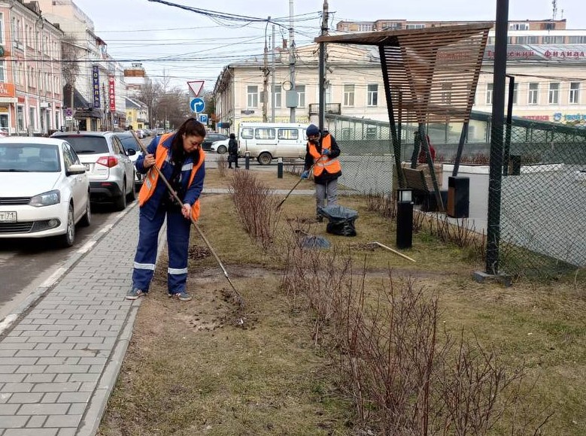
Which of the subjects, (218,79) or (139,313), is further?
(218,79)

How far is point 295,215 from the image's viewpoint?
11.8 metres

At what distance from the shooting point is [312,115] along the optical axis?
54.1m

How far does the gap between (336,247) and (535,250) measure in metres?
2.45

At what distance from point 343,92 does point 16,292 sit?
1994 inches

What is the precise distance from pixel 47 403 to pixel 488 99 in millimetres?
53941

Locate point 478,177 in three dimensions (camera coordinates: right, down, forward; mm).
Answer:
(6736, -1492, 22531)

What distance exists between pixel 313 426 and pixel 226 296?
111 inches

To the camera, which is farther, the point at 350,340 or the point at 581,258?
the point at 581,258

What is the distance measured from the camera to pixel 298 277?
19.3 feet

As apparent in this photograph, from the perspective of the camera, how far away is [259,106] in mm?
55594

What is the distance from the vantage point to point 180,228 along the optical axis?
600cm

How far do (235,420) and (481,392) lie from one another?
136 centimetres

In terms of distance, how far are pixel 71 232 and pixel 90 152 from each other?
4.36 m

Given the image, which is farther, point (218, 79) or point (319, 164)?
point (218, 79)

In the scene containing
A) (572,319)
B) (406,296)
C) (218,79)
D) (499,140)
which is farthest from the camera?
(218,79)

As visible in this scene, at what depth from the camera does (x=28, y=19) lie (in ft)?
184

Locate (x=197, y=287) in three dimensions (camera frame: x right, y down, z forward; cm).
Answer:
(-101, 74, 655)

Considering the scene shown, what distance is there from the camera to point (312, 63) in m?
53.8

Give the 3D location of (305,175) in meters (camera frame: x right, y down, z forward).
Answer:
(0.22, -0.74, 10.71)

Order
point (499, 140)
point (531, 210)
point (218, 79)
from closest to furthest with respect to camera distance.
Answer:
point (499, 140) < point (531, 210) < point (218, 79)

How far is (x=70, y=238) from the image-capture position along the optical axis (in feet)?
29.1

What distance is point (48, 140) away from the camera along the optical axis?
9859mm
